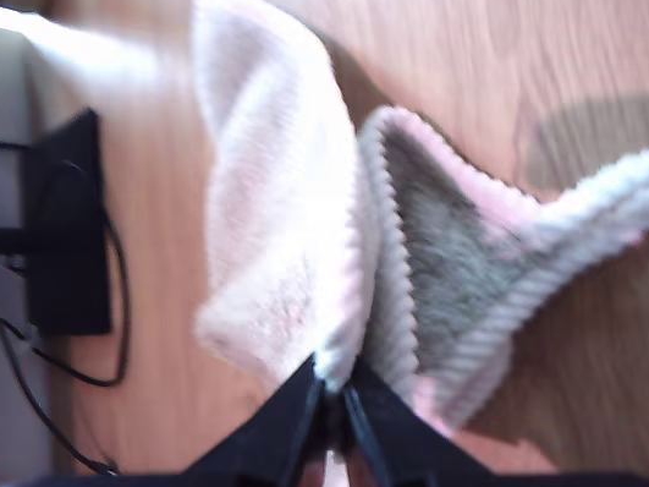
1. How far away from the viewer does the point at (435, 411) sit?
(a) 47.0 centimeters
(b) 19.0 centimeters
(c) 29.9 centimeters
(b)
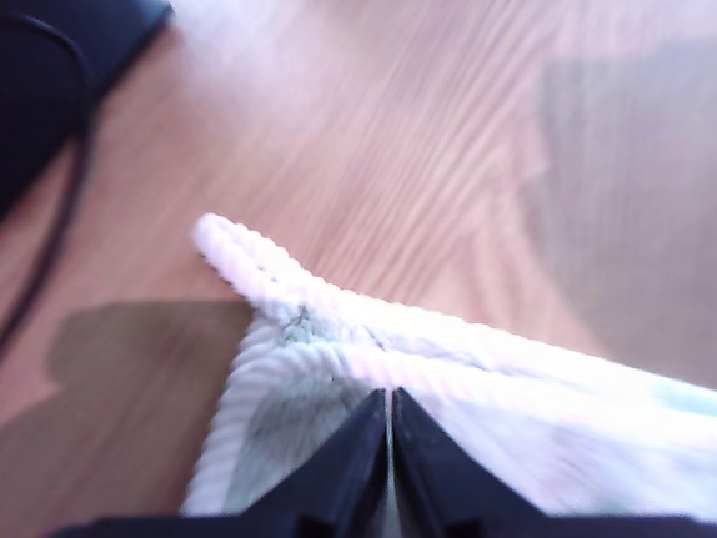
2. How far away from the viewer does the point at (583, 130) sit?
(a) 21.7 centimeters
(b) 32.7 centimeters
(a)
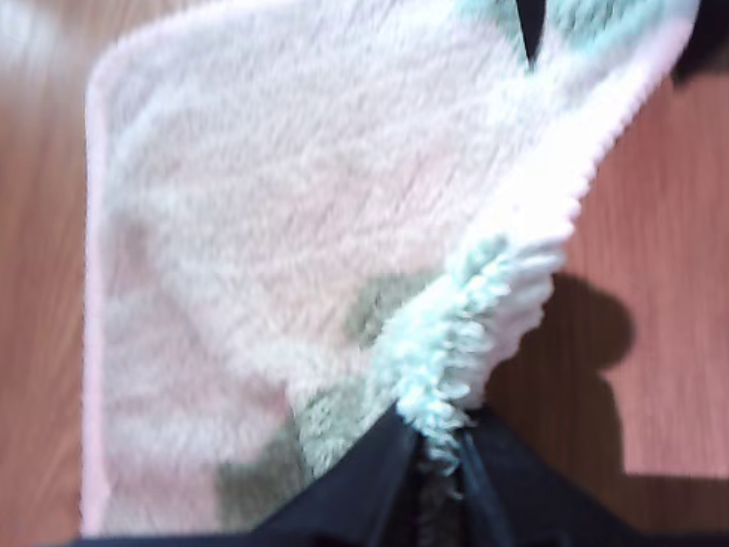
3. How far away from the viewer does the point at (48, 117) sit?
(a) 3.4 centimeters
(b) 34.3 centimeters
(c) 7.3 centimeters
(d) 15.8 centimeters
(b)
